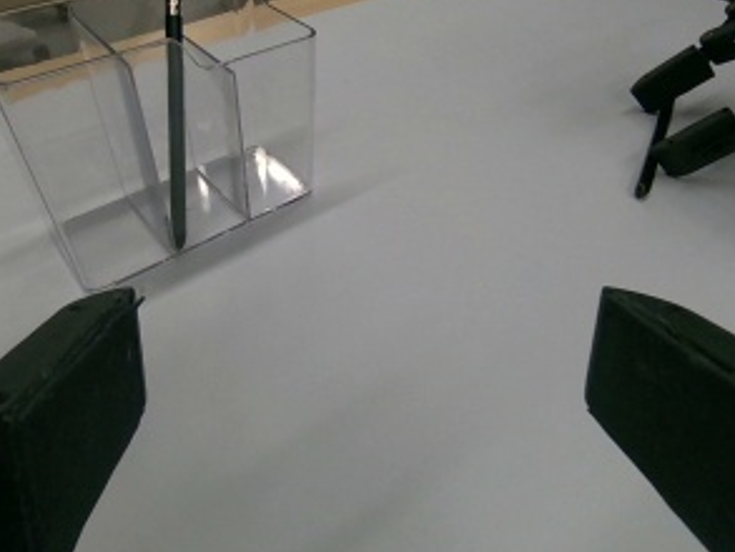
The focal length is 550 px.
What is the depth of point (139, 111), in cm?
20.0
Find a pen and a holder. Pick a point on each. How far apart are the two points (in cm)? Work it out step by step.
Pen: pixel (174, 11), depth: about 22.9 cm
Holder: pixel (76, 81), depth: about 18.1 cm
Offset in the image plane: about 5.2 cm
Depth offset = 22.9 - 18.1 = 4.8 cm
Total distance = sqrt(offset in the image plane^2 + depth offset^2) = sqrt(5.2^2 + 4.8^2) = 7.1 cm
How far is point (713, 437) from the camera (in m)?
0.070
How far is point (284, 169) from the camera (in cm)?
26.7
